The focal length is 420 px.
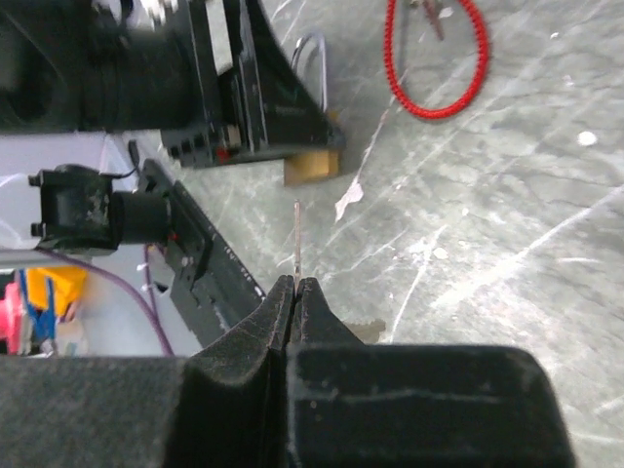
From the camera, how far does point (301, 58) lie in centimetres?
34.4

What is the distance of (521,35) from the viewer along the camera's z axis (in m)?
0.216

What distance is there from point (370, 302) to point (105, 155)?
1.965ft

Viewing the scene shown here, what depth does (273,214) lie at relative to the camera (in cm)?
37.4

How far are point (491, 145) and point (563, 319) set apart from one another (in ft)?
0.315

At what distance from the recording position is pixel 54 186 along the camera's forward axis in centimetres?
41.3

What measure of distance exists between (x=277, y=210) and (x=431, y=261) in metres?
0.157

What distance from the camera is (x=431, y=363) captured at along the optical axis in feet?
0.109

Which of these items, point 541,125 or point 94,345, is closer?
point 541,125

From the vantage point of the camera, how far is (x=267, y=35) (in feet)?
0.777

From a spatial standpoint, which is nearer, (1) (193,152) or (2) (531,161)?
(2) (531,161)

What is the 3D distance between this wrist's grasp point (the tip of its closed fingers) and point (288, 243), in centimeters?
21.0

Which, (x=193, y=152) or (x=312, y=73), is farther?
(x=312, y=73)

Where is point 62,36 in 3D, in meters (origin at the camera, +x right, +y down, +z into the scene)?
(-0.101, -0.080, 0.170)

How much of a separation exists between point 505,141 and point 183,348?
0.420m

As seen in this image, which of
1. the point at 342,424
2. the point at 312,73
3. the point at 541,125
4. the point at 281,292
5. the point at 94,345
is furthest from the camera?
the point at 94,345

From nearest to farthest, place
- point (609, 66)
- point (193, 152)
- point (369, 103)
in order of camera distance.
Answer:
point (609, 66) < point (193, 152) < point (369, 103)

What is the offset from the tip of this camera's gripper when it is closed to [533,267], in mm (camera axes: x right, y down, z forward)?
(117, -1, 63)

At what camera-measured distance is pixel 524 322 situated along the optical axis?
0.216 metres

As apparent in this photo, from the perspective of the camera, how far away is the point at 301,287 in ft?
0.425

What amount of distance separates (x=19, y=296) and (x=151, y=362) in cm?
154.8

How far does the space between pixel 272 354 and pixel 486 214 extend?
0.613 ft

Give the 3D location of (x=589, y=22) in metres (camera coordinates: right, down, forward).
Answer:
(0.129, -0.098, 0.193)

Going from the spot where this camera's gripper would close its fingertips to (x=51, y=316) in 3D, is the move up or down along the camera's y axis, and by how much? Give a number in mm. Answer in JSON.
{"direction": "down", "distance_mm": 136}

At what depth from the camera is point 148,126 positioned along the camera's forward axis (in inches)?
9.17

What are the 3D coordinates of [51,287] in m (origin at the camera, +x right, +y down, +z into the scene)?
(-0.482, 0.098, 0.782)

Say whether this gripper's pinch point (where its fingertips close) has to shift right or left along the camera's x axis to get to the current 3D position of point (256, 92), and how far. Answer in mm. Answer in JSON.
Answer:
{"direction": "left", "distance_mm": 25}
